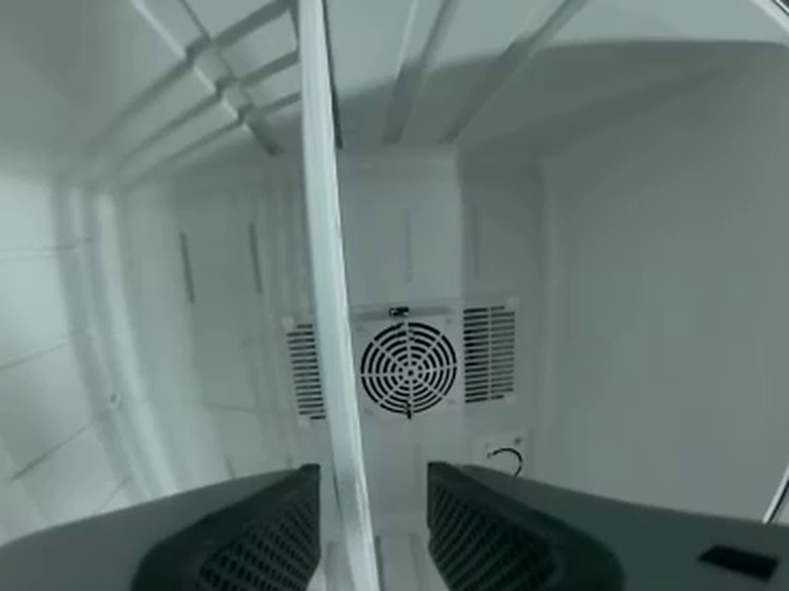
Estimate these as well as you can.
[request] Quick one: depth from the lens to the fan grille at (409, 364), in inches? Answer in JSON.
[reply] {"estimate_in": 10.2}
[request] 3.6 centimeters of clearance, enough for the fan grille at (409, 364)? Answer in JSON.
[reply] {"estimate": false}
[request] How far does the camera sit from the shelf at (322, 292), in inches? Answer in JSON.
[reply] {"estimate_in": 3.0}
